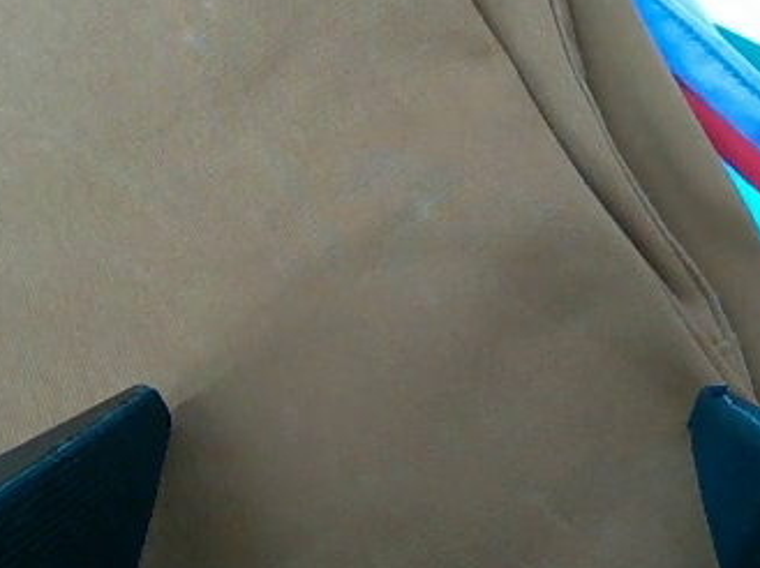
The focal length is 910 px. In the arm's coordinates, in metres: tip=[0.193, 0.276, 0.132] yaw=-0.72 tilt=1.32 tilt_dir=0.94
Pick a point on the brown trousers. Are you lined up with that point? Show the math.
Brown trousers: pixel (225, 75)
Where the gripper would land if it went straight down: (441, 413)
Offset right in the picture ≈ -0.035 m
Offset up in the picture ≈ 0.065 m
Picture right, in the arm's axes = (cos(yaw), sin(yaw)) = (cos(-0.72), sin(-0.72)) = (0.752, -0.659)
Picture up, in the arm's axes = (-sin(yaw), cos(yaw)) = (0.659, 0.752)
Move = offset right × picture right + offset up × picture up = -0.035 × (0.752, -0.659) + 0.065 × (0.659, 0.752) = (0.017, 0.072) m
Goal = tip + move = (0.193, 0.276) + (0.017, 0.072) = (0.210, 0.348) m
Distance to move = √(0.017² + 0.072²) = 0.074 m
Lined up (within 0.02 m)? 0.074 ≥ 0.02, so no
